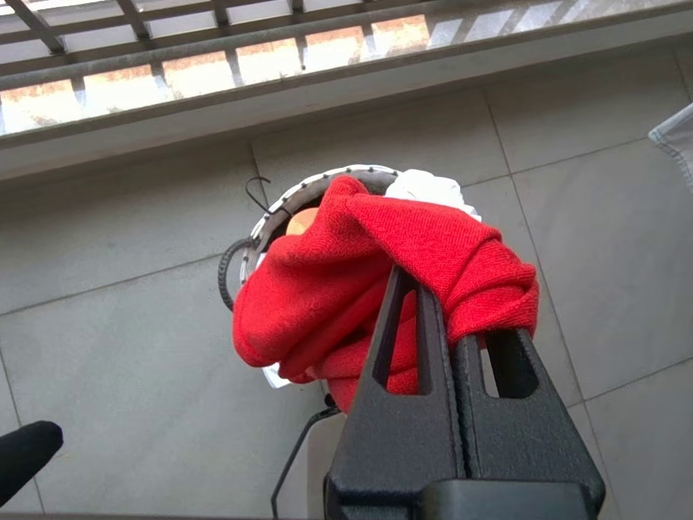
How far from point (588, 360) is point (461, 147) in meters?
0.645

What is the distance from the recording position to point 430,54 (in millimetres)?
1045

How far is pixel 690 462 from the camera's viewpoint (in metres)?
1.233

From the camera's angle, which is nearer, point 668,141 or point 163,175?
point 668,141

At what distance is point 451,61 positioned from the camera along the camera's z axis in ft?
3.574

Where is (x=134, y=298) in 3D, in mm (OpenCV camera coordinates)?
(-481, 88, 1169)

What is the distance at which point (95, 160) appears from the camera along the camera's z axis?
3.747 ft

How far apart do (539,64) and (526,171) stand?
28.9 cm

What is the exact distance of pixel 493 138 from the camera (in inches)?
49.77

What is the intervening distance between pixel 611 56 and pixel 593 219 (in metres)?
0.474

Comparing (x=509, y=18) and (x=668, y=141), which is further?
(x=509, y=18)

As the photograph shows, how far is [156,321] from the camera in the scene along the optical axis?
1170 millimetres

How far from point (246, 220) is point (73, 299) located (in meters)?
0.414

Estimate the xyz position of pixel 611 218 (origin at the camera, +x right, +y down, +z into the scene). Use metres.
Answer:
(0.711, -0.113, 1.259)

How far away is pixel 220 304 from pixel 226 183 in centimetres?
28.8

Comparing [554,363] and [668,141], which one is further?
[554,363]

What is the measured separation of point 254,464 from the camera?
117.4 cm

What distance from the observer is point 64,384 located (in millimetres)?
1141

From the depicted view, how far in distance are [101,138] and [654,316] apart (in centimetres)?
138.7

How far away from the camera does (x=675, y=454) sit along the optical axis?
1229 mm

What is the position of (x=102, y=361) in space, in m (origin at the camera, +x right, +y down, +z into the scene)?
(-0.544, 0.228, 1.152)
